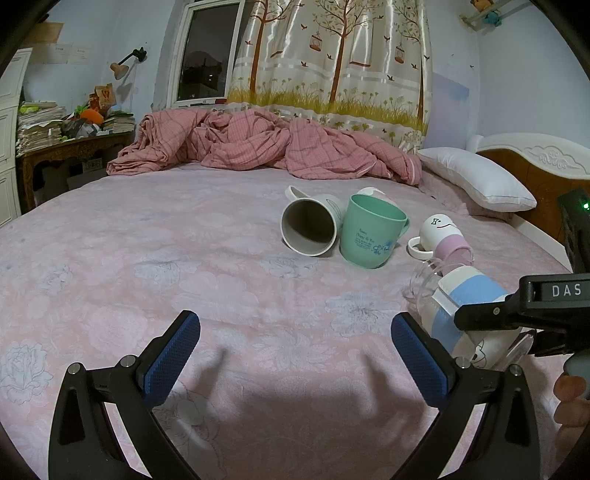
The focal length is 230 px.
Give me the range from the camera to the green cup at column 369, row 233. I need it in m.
0.286 m
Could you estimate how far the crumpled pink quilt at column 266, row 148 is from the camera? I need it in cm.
88.1 cm
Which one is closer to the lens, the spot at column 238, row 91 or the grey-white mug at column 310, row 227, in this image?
The grey-white mug at column 310, row 227
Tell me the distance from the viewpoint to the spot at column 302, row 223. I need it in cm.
36.1 cm
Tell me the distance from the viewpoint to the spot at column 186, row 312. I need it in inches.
4.0 in
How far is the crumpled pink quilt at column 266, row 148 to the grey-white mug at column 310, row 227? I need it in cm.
64.9 cm
